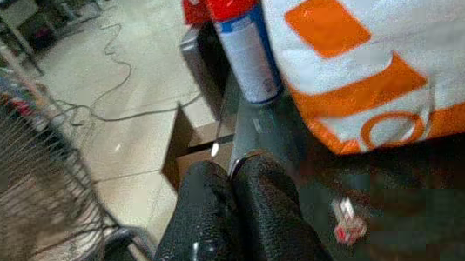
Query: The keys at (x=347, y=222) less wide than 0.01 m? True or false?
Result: false
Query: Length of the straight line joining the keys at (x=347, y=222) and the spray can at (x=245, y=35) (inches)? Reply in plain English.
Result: The straight-line distance between the keys at (x=347, y=222) and the spray can at (x=245, y=35) is 10.1 in.
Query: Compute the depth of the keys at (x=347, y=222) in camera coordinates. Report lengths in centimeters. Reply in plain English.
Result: The range from the camera to the keys at (x=347, y=222) is 32.1 cm.
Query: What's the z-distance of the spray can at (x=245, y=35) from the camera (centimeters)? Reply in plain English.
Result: Along the camera's viewing axis, the spray can at (x=245, y=35) is 44.6 cm out.
